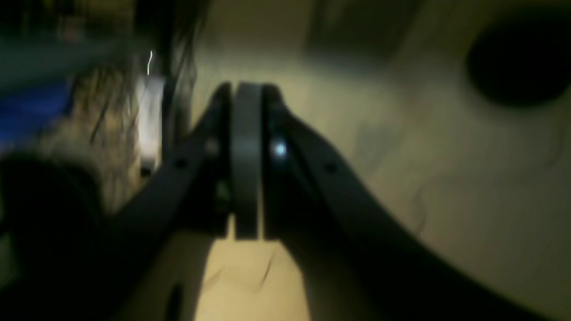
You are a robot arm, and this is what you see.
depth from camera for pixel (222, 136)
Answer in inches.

4

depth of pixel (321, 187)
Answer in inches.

3

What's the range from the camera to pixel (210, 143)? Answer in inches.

4

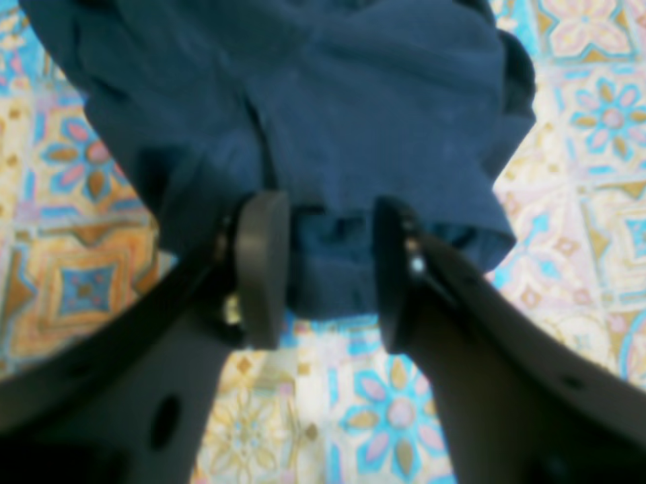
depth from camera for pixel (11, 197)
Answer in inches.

9

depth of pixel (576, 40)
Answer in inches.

11

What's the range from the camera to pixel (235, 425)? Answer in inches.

8

